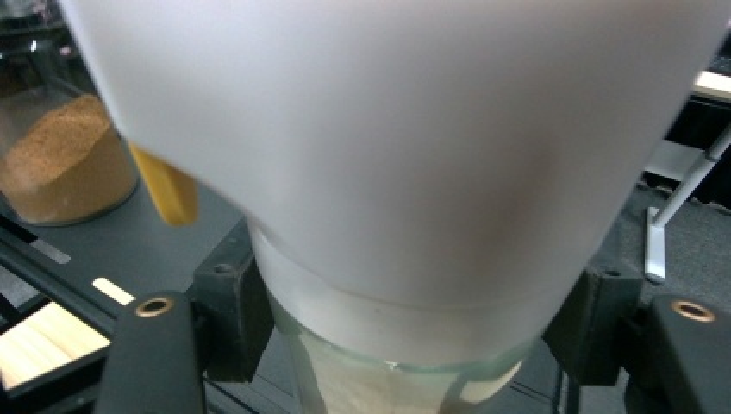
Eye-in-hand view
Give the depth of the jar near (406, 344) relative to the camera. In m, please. It's 0.065 m away.
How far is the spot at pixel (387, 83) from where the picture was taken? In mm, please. It's 38 mm away.
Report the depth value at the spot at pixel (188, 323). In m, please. The depth is 0.062 m.
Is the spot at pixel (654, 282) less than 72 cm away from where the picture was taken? no
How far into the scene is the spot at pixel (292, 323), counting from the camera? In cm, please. Maybe 7.4 cm.
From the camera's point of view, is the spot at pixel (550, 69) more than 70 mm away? no
